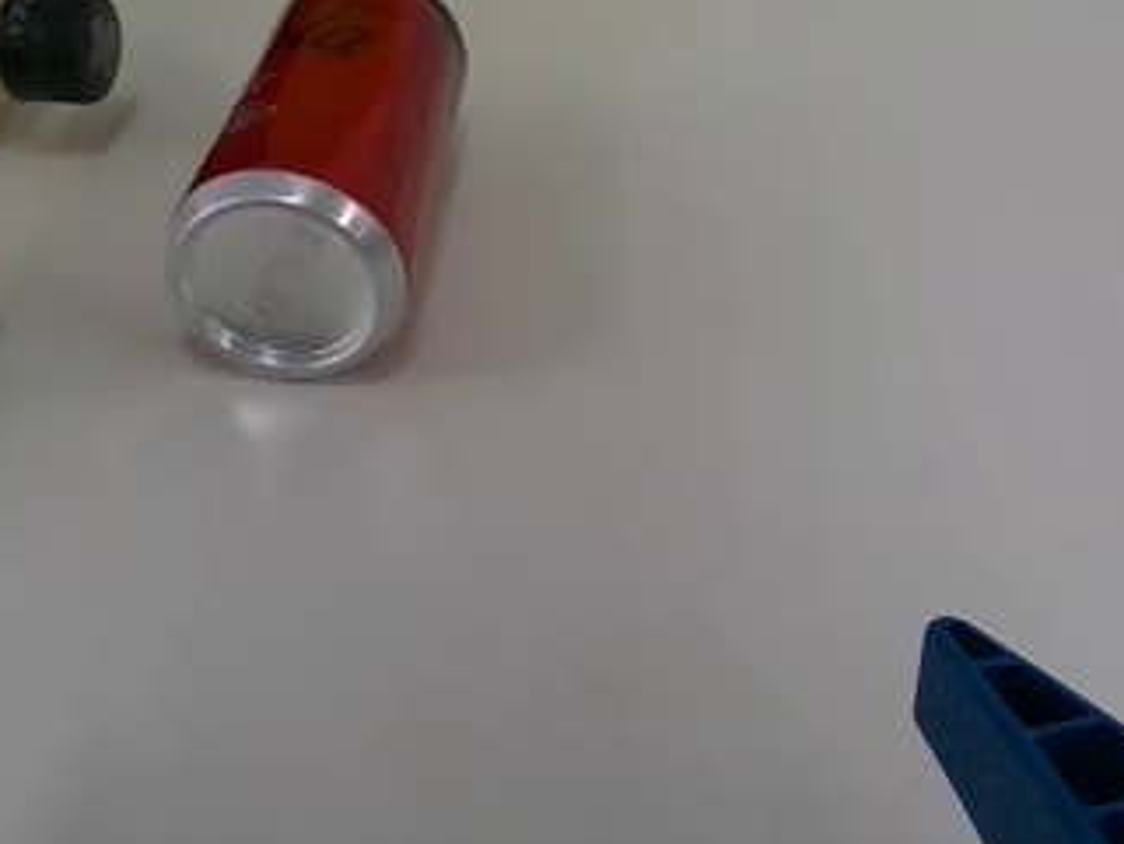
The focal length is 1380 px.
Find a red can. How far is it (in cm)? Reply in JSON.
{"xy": [313, 215], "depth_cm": 27.2}
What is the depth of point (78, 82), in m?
0.360
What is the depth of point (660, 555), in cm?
25.9
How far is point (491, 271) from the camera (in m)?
0.333
